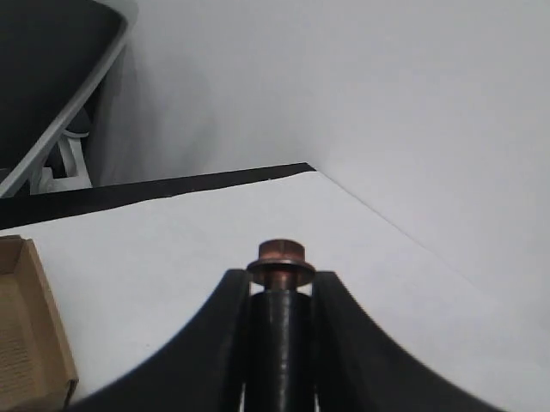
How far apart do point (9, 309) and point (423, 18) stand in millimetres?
642

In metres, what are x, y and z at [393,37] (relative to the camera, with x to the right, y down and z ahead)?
(0.189, -0.243, 0.689)

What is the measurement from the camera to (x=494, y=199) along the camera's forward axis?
0.645 meters

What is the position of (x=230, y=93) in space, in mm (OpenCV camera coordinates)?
(-99, -209, 938)

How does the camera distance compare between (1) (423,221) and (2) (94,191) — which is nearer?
(2) (94,191)

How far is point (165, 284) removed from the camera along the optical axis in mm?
432

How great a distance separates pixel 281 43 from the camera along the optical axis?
2.729ft

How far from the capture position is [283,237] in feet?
1.934

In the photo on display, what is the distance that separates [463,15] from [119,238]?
0.552 m

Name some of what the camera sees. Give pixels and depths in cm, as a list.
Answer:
- copper bolt (281,260): 11.1 cm
- black sleeve (279,343): 10.4 cm

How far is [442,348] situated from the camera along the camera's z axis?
51.7 centimetres

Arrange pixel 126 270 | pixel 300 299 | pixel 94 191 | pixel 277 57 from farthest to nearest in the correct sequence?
pixel 277 57 > pixel 94 191 > pixel 126 270 > pixel 300 299

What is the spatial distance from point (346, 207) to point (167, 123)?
0.559 m

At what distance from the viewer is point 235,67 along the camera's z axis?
918 mm

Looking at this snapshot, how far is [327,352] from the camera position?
92 mm

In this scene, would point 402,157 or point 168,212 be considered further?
point 402,157

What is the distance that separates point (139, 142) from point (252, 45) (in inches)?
18.20

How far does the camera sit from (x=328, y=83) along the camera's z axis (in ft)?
2.576
